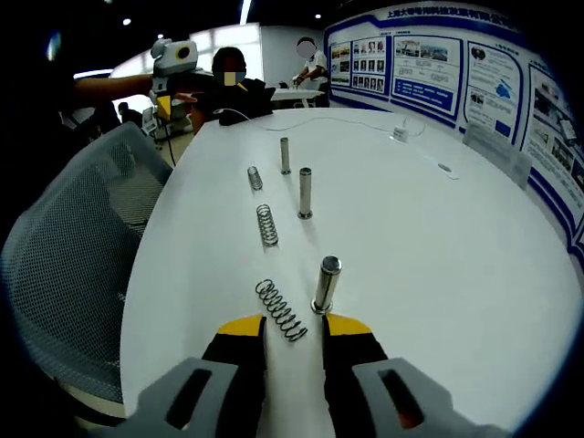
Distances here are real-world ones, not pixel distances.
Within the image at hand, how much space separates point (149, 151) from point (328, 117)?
0.604 m

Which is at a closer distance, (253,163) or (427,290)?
(427,290)

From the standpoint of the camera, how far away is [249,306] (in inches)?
5.55

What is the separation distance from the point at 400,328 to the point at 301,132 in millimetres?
478

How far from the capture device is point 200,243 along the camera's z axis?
0.190m

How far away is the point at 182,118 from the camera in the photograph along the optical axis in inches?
131.77

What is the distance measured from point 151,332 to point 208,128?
28.07 inches

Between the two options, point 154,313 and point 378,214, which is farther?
point 378,214

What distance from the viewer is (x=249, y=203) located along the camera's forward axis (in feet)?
0.786

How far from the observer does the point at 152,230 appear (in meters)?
0.207

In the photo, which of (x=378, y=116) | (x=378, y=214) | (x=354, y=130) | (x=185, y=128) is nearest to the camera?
(x=378, y=214)

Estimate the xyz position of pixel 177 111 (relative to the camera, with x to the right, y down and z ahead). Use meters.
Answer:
(-2.677, -2.594, 3.189)

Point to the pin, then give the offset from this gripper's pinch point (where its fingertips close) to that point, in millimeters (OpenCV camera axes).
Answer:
(327,283), offset (14, -29, -20)

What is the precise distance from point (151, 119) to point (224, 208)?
4.278 m

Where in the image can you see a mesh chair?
(74, 255)

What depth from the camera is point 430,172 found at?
0.314 m

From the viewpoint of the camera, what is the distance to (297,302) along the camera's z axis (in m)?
0.144

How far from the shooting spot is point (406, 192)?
0.840ft

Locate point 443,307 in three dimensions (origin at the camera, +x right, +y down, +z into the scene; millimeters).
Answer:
(135, 74, 126)
